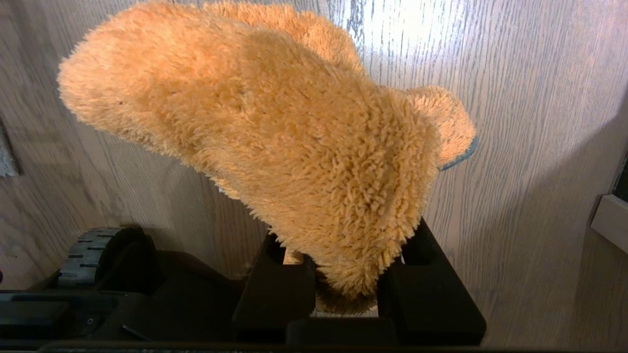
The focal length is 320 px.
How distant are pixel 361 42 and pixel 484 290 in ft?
1.576

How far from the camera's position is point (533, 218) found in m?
0.505

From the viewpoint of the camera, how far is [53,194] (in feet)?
1.701

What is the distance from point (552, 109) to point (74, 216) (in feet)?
2.504

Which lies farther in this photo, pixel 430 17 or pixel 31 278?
pixel 31 278

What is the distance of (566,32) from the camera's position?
0.388 metres

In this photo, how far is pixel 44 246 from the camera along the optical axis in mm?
565

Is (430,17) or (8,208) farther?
(8,208)

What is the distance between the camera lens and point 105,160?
1.604 feet

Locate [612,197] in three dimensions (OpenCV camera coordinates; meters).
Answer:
(0.462, 0.031, 0.485)

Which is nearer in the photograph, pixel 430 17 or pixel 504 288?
pixel 430 17

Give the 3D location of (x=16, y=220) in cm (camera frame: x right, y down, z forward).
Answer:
(-51.9, 7.5, 54.3)

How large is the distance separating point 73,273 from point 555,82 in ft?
2.251

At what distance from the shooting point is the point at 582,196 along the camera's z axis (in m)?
0.491

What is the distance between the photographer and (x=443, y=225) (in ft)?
1.667

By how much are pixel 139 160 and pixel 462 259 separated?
0.553 meters

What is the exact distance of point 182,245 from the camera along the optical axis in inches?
21.67
